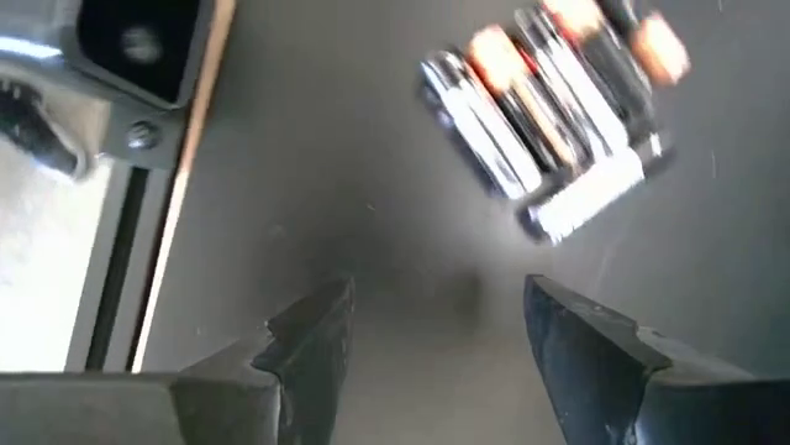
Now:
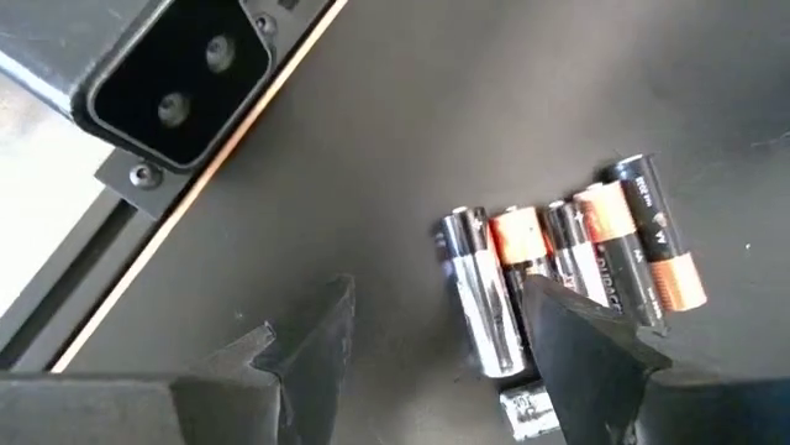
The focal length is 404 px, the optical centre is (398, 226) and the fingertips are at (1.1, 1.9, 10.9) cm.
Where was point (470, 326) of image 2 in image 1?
[485, 164]
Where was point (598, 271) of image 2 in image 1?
[583, 69]
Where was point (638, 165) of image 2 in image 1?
out of view
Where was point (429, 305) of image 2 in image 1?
[448, 176]
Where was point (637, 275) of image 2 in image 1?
[623, 63]
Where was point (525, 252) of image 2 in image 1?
[509, 75]
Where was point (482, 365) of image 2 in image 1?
[503, 193]
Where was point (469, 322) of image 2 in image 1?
[481, 160]
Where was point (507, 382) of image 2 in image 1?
[529, 200]
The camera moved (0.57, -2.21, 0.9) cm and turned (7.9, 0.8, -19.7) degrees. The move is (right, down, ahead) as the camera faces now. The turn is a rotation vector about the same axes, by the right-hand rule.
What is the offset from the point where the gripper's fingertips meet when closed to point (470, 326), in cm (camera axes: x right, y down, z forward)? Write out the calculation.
In image 1: (485, 164)
Lens distortion: small
Without the rotation = (485, 164) rotated by (-7.9, -0.8, 19.7) degrees = (485, 251)
Parallax in y = 251 - 326 = -75 px
Pixels from centre = 251 - 226 = 25 px
Depth = (focal length * move down - pixels from centre * move ahead) / parallax = (404 * (-2.21) - 25 * 0.9) / (-75) = (-892.84 - 22.5) / (-75) = -915.34 / (-75) = 12.2 cm
Right of the camera = (x - centre x) * depth / focal length = (470 - 398) * 12.2 / 404 = 2.2 cm
Down from the camera = (y - centre y) * depth / focal length = (326 - 226) * 12.2 / 404 = 3.0 cm
From the fingertips = (right, down, depth) - fingertips = (2.2, 3.0, 12.2) - (1.1, 1.9, 10.9) = (1.1, 1.1, 1.3) cm
Would closing now pinch that exact spot? maybe
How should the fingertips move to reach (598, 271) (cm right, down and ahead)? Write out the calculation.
In image 1: (583, 69)
Lens distortion: small
Without the rotation = (583, 69) rotated by (-7.9, -0.8, 19.7) degrees = (602, 197)
Parallax in y = 197 - 271 = -74 px
Pixels from centre = 197 - 226 = -29 px
Depth = (focal length * move down - pixels from centre * move ahead) / parallax = (404 * (-2.21) - (-29) * 0.9) / (-74) = (-892.84 - (-26.1)) / (-74) = -866.74 / (-74) = 11.7 cm
Right of the camera = (x - centre x) * depth / focal length = (598 - 398) * 11.7 / 404 = 5.8 cm
Down from the camera = (y - centre y) * depth / focal length = (271 - 226) * 11.7 / 404 = 1.3 cm
From the fingertips = (right, down, depth) - fingertips = (5.8, 1.3, 11.7) - (1.1, 1.9, 10.9) = (4.7, -0.6, 0.8) cm
Would closing now pinch that exact spot? maybe
